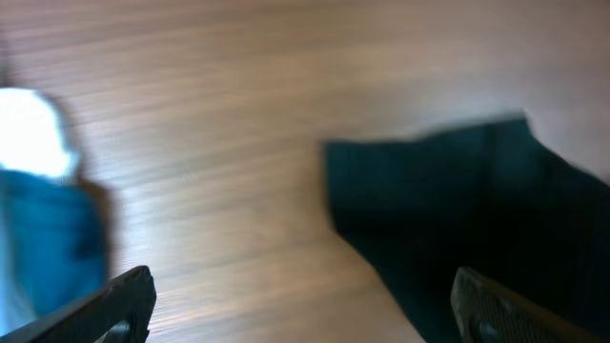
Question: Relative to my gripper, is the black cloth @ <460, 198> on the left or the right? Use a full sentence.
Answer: Relative to the gripper, the black cloth @ <460, 198> is on the right.

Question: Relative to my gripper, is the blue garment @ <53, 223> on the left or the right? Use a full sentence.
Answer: Relative to the gripper, the blue garment @ <53, 223> is on the left.

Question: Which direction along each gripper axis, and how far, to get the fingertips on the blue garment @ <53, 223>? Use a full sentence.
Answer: Measured from the fingertips in the tool frame, the blue garment @ <53, 223> lies 19.7 centimeters to the left, 6.9 centimeters down and 12.6 centimeters forward.

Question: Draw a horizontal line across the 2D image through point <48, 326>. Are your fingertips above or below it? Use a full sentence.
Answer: The fingertips appear above point <48, 326> in the 2D image.

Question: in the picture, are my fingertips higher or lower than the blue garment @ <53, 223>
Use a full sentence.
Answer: In the picture, the fingertips appear lower than the blue garment @ <53, 223>.

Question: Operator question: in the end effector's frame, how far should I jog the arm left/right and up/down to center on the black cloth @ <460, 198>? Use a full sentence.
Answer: To center the black cloth @ <460, 198> on the tool axis, the gripper moves 17.2 centimeters to the right and 10.4 centimeters down.

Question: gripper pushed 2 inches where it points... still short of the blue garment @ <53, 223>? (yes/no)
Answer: Yes

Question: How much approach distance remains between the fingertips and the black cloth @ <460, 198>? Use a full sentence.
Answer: Projected onto the approach axis, the distance from the fingertips to the black cloth @ <460, 198> comes to 22.2 centimeters.

